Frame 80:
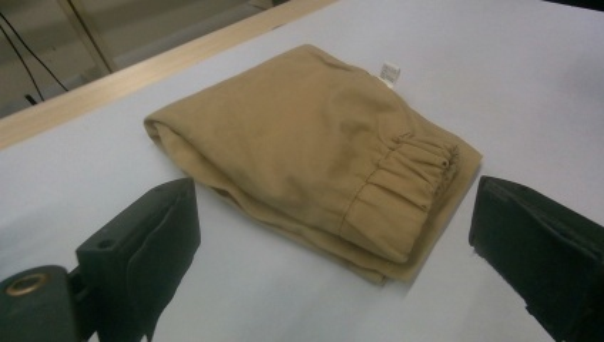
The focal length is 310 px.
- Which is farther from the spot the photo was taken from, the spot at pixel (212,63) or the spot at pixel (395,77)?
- The spot at pixel (212,63)
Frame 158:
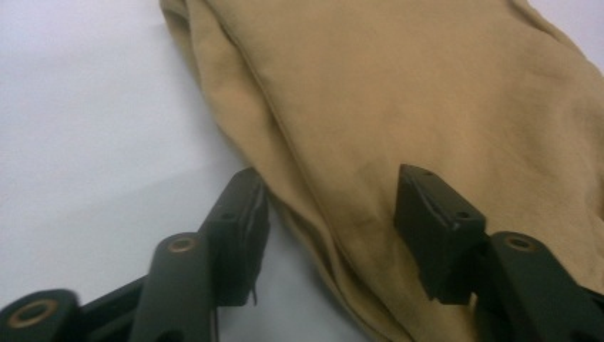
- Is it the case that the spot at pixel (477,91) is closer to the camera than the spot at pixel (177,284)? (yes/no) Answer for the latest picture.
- No
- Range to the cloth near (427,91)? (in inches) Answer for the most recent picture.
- 4.6 inches
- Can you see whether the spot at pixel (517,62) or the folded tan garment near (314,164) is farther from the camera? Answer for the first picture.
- The spot at pixel (517,62)
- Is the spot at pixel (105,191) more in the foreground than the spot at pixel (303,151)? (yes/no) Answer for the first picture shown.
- No
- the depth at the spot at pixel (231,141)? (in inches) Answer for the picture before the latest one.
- 8.6 inches
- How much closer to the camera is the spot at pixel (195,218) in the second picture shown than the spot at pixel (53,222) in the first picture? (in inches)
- 4.4 inches
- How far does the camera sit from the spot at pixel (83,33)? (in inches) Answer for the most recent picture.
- 4.6 inches
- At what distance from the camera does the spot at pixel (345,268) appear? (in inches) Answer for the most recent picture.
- 3.4 inches
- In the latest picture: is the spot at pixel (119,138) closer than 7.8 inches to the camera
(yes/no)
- Yes
